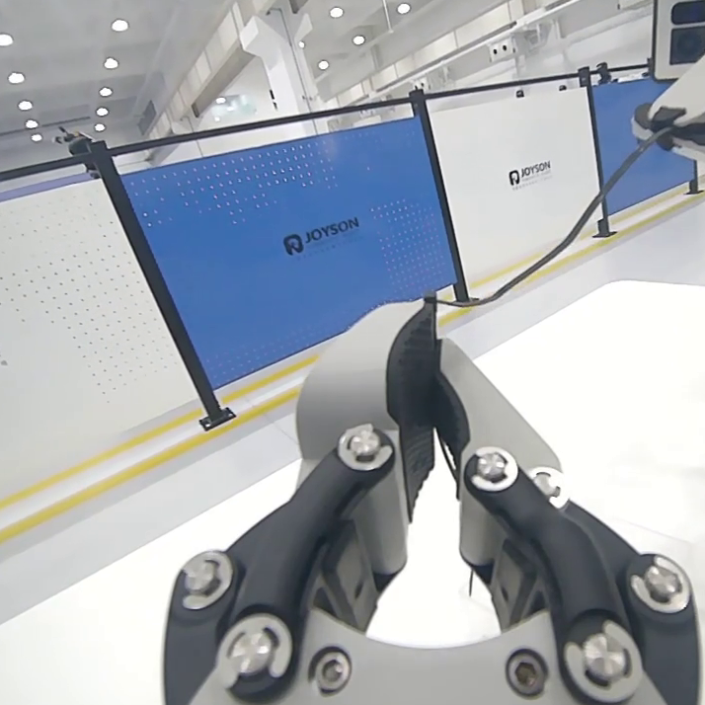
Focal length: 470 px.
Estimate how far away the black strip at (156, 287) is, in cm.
181.8
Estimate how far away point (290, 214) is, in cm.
219.6
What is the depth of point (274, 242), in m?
2.17
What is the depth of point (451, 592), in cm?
29.4
